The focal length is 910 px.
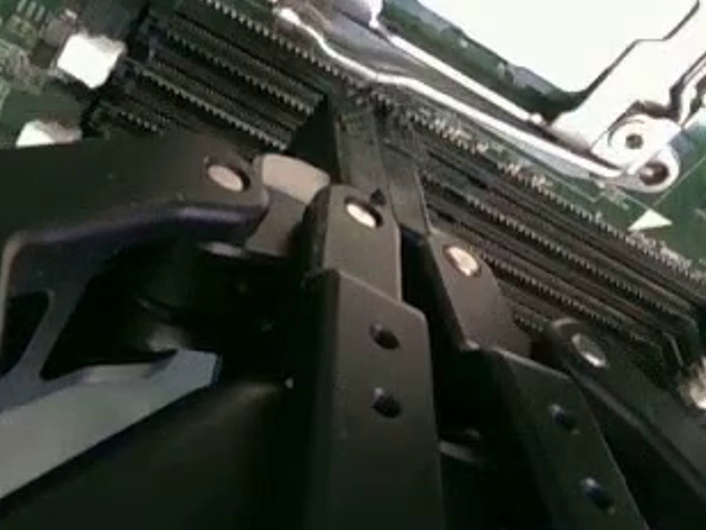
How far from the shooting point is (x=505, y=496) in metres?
0.090

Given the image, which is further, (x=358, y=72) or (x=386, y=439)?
(x=358, y=72)

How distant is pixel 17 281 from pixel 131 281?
0.88 inches

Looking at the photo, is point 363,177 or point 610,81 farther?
point 610,81

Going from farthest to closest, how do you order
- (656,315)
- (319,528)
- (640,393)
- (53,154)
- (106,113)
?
(656,315) → (106,113) → (640,393) → (53,154) → (319,528)

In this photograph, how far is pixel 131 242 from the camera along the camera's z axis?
96mm

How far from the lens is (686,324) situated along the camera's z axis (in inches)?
8.06

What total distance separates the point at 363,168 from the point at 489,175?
0.054 m

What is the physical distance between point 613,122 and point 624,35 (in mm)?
18

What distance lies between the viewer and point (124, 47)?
151 mm

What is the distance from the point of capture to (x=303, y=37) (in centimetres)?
16.4

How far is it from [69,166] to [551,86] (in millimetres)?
100

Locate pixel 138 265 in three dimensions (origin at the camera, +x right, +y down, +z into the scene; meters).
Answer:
(-0.025, 0.000, 0.104)

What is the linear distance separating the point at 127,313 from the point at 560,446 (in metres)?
0.050

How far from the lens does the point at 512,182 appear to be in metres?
0.184

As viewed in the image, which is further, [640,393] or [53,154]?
[640,393]

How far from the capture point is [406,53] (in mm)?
164

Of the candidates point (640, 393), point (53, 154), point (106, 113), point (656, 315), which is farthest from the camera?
point (656, 315)

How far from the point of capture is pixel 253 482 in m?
0.078

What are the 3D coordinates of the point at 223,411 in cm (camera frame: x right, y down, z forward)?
(-1.2, 1.3, 8.3)

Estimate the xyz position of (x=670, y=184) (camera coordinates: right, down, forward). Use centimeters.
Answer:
(6.3, -1.6, 18.6)

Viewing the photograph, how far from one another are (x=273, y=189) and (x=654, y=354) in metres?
0.120

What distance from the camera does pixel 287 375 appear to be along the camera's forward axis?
92 mm
